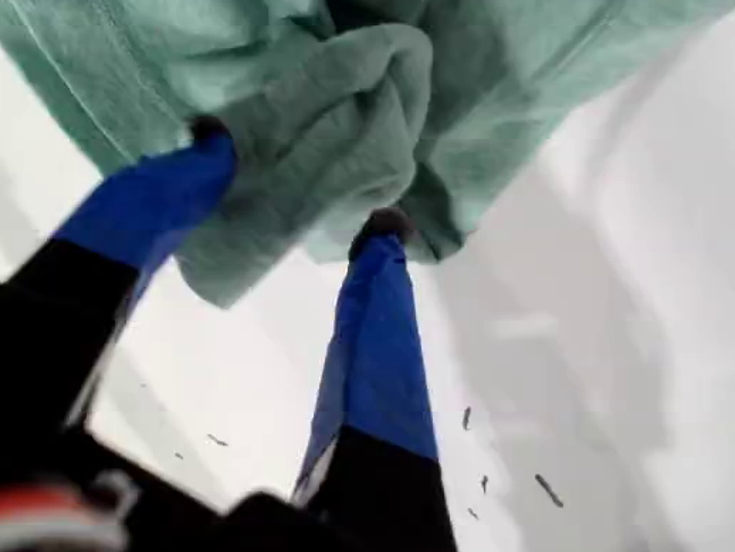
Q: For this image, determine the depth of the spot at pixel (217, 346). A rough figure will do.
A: About 30 cm from the camera.
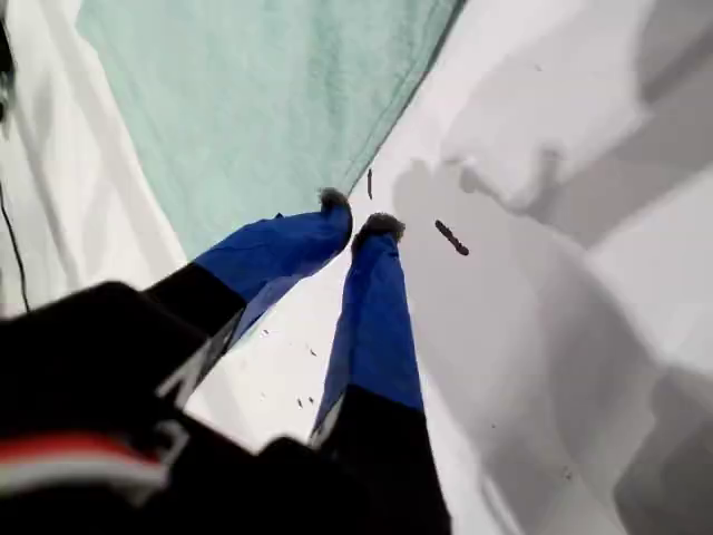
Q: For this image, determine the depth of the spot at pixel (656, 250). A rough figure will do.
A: About 14 cm from the camera.
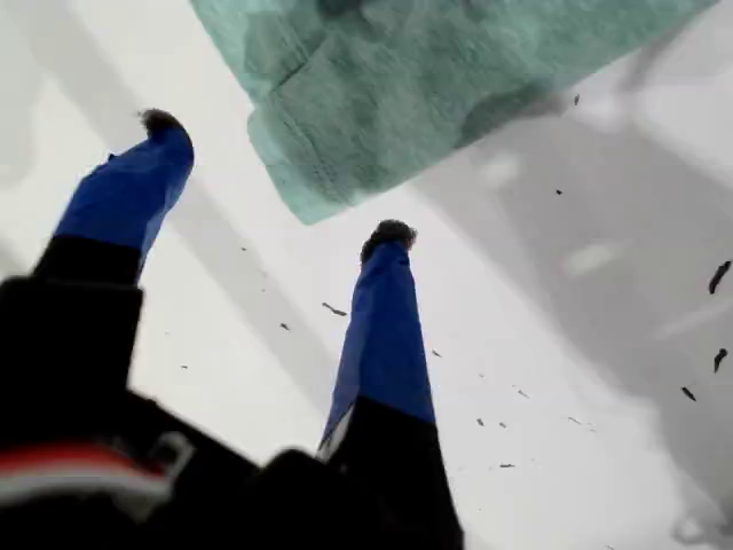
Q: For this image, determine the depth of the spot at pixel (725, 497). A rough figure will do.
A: About 18 cm from the camera.
